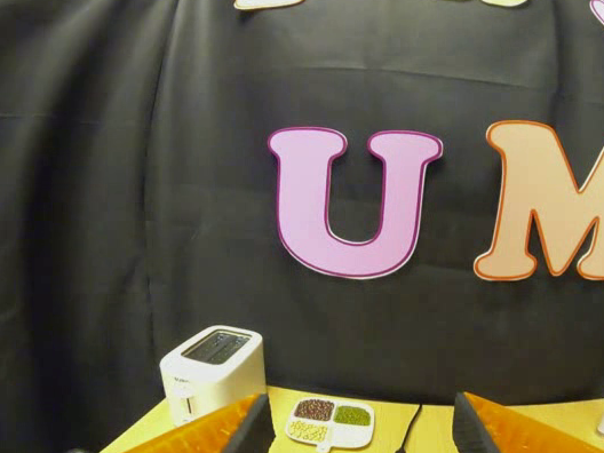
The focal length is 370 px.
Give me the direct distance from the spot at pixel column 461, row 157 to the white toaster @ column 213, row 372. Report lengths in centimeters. approximately 55.8 centimeters
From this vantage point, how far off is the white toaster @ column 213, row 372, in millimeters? approximately 516 millimeters
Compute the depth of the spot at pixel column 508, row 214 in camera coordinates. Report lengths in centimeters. approximately 52.2 centimeters
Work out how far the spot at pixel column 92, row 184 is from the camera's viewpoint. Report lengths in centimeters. approximately 62.7 centimeters
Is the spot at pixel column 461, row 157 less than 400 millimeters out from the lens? no
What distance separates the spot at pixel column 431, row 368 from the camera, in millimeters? approximately 617 millimeters
